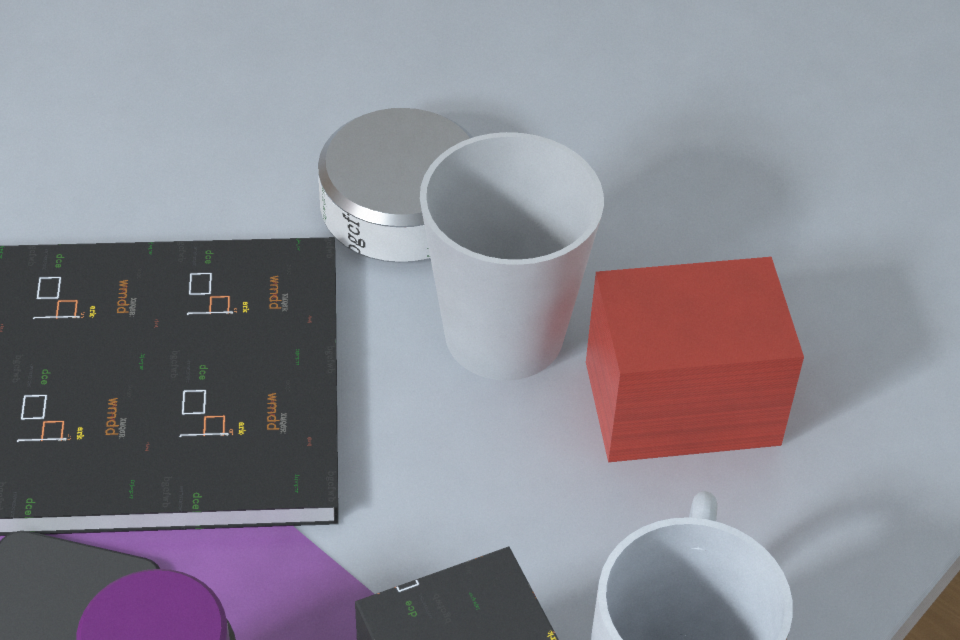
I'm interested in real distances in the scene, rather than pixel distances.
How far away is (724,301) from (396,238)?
0.175 m

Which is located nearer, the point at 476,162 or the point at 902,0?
the point at 476,162

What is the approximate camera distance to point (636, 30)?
104.5 cm

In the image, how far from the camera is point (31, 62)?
1014mm

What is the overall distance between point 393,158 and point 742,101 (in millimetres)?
212

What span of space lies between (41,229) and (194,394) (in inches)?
5.91

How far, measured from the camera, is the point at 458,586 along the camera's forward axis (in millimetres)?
708

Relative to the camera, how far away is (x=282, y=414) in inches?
33.05

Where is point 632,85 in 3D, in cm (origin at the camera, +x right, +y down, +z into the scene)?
(8.5, -13.1, 101.5)

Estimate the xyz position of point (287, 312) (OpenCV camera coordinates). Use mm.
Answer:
(-93, -4, 880)

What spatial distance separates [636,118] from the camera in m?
0.997

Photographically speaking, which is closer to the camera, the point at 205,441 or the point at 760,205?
the point at 205,441

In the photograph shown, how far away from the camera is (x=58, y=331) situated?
86.8 centimetres

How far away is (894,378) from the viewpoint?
2.896ft

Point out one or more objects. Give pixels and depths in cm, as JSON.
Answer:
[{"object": "can", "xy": [382, 180], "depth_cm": 91.2}, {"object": "mug", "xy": [692, 583], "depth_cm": 73.3}]

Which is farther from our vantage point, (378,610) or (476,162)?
(476,162)

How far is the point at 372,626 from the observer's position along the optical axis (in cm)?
69.6

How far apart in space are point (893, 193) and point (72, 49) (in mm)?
460
